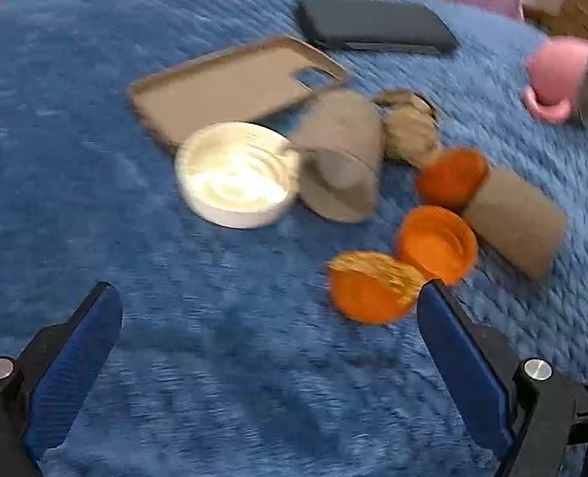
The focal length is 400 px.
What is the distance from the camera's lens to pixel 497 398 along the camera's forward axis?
70mm

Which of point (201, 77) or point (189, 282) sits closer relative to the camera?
point (189, 282)

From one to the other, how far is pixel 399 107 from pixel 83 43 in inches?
9.78

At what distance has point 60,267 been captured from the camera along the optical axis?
0.521ft

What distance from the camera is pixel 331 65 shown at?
0.284 meters

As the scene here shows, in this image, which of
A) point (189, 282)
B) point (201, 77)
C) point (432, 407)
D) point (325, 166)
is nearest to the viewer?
point (432, 407)

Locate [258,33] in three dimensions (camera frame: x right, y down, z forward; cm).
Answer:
(-2.9, -17.1, 30.7)

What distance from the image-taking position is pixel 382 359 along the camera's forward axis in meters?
0.160

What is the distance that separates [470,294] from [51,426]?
17.8cm

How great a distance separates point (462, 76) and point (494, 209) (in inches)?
7.48

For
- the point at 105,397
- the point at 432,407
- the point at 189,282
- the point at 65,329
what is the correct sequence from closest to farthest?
the point at 65,329 → the point at 105,397 → the point at 432,407 → the point at 189,282

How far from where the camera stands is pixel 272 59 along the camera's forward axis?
283 millimetres

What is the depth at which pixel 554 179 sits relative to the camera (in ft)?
0.820

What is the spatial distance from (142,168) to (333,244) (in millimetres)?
106

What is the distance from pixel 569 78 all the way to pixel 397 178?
0.209m

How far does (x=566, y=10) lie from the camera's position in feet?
5.435

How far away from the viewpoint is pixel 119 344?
0.145 metres

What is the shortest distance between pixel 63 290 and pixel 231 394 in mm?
83

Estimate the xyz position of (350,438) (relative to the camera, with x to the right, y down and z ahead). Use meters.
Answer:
(0.021, 0.075, 0.136)

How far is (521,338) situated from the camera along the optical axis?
0.169 meters

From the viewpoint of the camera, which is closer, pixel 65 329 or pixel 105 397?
pixel 65 329

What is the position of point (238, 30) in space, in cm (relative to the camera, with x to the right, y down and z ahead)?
(-4.5, -17.3, 30.5)

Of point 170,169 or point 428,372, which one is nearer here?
point 428,372
